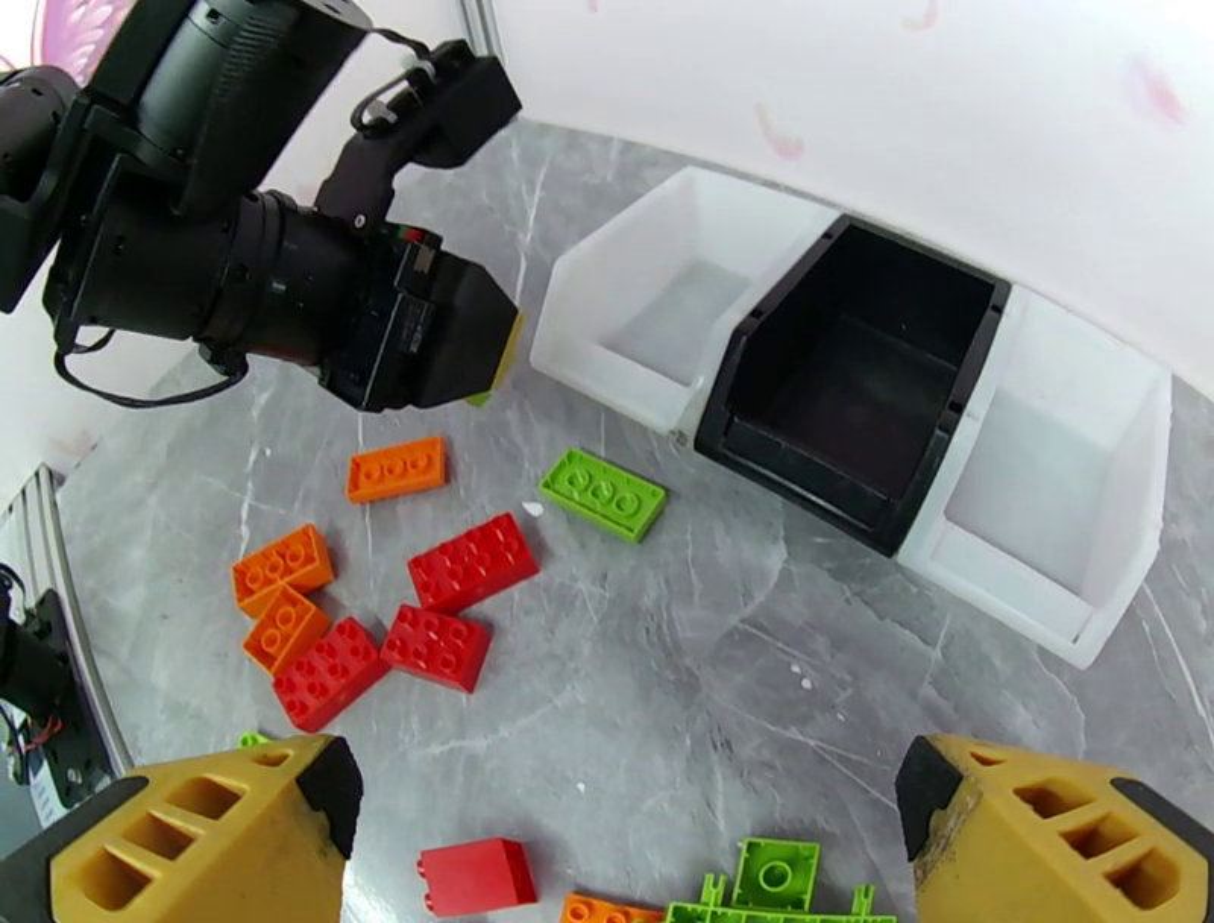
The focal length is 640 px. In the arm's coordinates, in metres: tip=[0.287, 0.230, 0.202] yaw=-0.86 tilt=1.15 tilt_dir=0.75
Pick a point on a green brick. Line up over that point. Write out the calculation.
Green brick: at (777, 870)
Where the gripper would land: (676, 850)
Gap right in the image ≈ 0.042 m
Gap up in the image ≈ -0.014 m
Image right, in the arm's axes = (cos(yaw), sin(yaw)) = (cos(-0.86), sin(-0.86)) = (0.652, -0.758)
Image up, in the arm's axes = (-sin(yaw), cos(yaw)) = (0.758, 0.652)
Move = gap right * image right + gap up * image up = 0.042 * (0.652, -0.758) + (-0.014) * (0.758, 0.652) = (0.017, -0.041) m
Target = tip + move = (0.287, 0.230) + (0.017, -0.041) = (0.304, 0.189) m
Length of the move = sqrt(0.017^2 + (-0.041)^2) = 0.044 m
Already lined up (within 0.02 m)? 0.044 >= 0.02, so no
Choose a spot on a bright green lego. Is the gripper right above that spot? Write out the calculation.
Bright green lego: at (592, 488)
Where the gripper would land: (676, 850)
Gap right in the image ≈ -0.036 m
Gap up in the image ≈ 0.189 m
Image right, in the arm's axes = (cos(yaw), sin(yaw)) = (cos(-0.86), sin(-0.86)) = (0.652, -0.758)
Image up, in the arm's axes = (-sin(yaw), cos(yaw)) = (0.758, 0.652)
Move = gap right * image right + gap up * image up = -0.036 * (0.652, -0.758) + 0.189 * (0.758, 0.652) = (0.120, 0.151) m
Target = tip + move = (0.287, 0.230) + (0.120, 0.151) = (0.407, 0.381) m
Length of the move = sqrt(0.120^2 + 0.151^2) = 0.193 m
Lined up (within 0.02 m)? 0.193 >= 0.02, so no
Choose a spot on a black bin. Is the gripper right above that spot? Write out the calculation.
Black bin: at (849, 372)
Where the gripper would land: (676, 850)
Gap right in the image ≈ 0.127 m
Gap up in the image ≈ 0.270 m
Image right, in the arm's axes = (cos(yaw), sin(yaw)) = (cos(-0.86), sin(-0.86)) = (0.652, -0.758)
Image up, in the arm's axes = (-sin(yaw), cos(yaw)) = (0.758, 0.652)
Move = gap right * image right + gap up * image up = 0.127 * (0.652, -0.758) + 0.270 * (0.758, 0.652) = (0.287, 0.080) m
Target = tip + move = (0.287, 0.230) + (0.287, 0.080) = (0.574, 0.310) m
Length of the move = sqrt(0.287^2 + 0.080^2) = 0.298 m
Lined up (within 0.02 m)? 0.298 >= 0.02, so no
